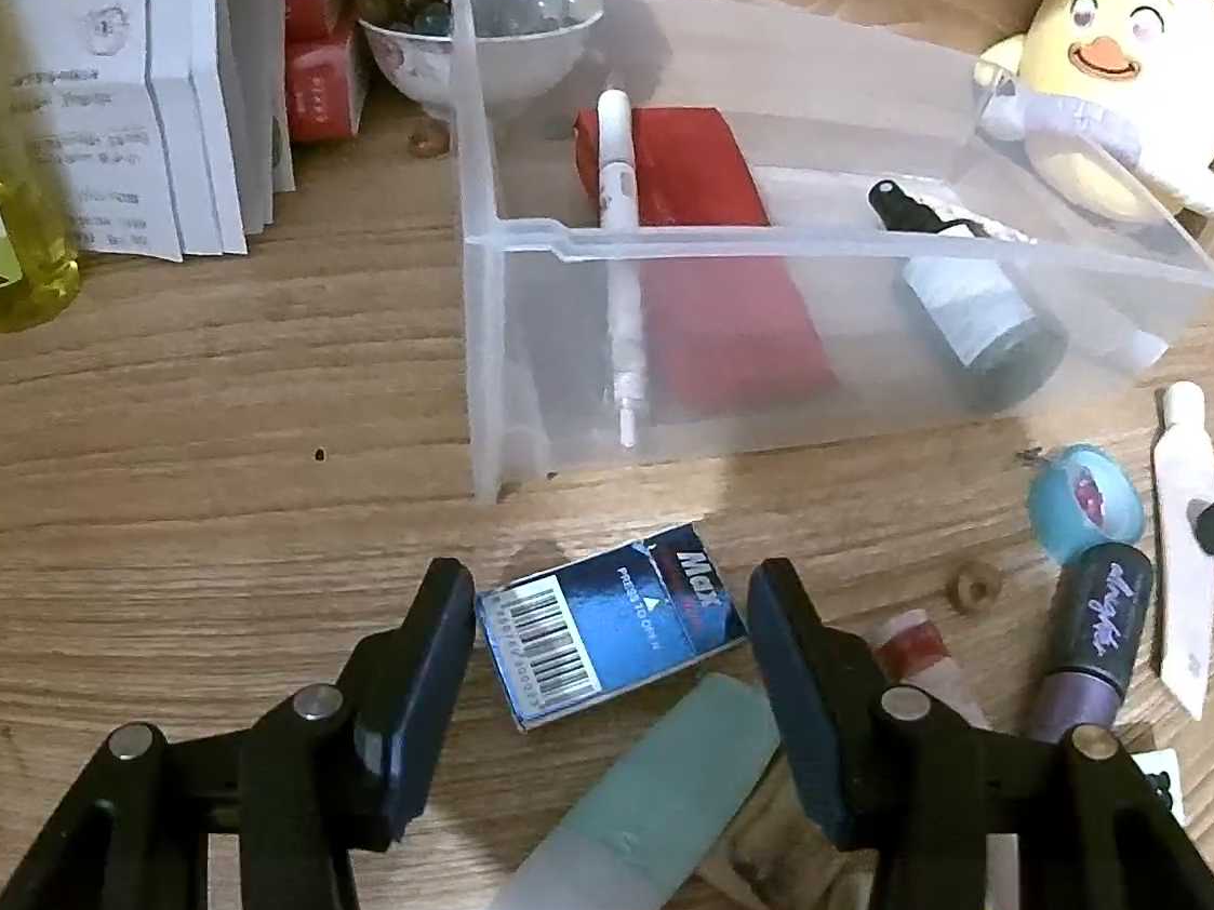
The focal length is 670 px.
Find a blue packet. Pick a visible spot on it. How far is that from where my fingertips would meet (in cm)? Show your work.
Where the fingertips would meet: at (611, 580), depth ≈ 13.1 cm
Blue packet: at (581, 633), depth ≈ 11.6 cm
Forward = object depth - fingertip depth = 11.6 - 13.1 = -1.5 cm
Right of the fingertips ≈ -0.6 cm
Down from the fingertips ≈ 0.7 cm
Total distance = √(forward² + right² + down²) = √((-1.5)² + (-0.6)² + 0.7²) = 1.8 cm
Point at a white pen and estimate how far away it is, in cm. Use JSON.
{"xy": [616, 179], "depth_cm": 19.5}
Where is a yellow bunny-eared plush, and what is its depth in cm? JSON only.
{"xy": [1128, 38], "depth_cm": 24.4}
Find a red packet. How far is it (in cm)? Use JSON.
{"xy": [731, 336], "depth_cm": 13.1}
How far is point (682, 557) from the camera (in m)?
0.127
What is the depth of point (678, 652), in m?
0.115
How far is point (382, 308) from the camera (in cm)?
19.4
